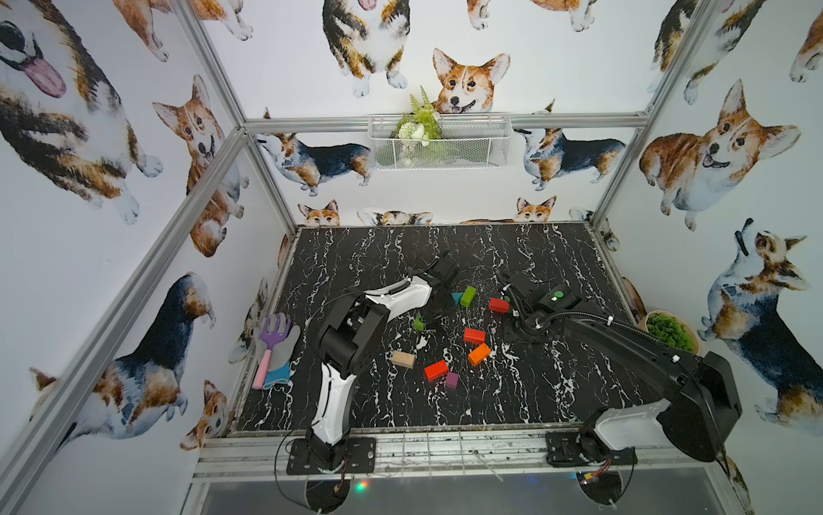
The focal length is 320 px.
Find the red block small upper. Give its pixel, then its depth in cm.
(498, 305), 99.3 cm
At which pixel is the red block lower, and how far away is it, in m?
(434, 371), 0.856 m
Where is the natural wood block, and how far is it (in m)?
(405, 359), 0.877 m
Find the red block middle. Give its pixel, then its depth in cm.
(472, 336), 92.3 cm
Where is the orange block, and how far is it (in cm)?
(480, 354), 88.8 cm
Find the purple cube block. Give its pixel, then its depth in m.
(453, 378), 0.862 m
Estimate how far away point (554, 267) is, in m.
1.119
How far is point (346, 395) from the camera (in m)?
0.603
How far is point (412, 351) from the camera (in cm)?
92.0
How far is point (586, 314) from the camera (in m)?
0.522
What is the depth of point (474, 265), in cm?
112.7
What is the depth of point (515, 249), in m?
1.171
